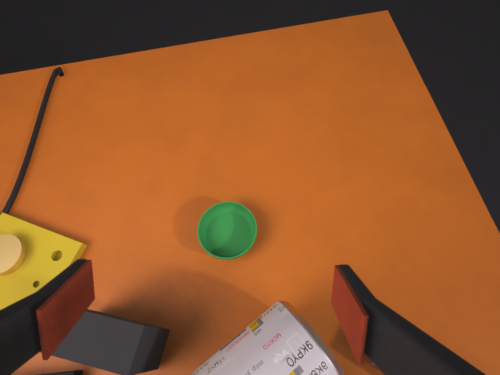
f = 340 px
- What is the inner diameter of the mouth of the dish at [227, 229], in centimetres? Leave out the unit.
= 4.9
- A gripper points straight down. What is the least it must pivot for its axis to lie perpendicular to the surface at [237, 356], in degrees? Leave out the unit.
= 41
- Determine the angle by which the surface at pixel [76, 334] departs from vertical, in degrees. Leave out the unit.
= 90
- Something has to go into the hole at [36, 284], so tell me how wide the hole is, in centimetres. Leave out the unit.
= 0.6
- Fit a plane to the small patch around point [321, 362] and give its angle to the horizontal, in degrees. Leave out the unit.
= 22
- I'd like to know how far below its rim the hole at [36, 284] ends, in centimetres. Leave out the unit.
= 0.4
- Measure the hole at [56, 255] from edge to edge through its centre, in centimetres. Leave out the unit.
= 1.0
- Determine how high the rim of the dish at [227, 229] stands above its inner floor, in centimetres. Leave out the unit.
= 1.2
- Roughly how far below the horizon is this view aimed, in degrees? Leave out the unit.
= 65
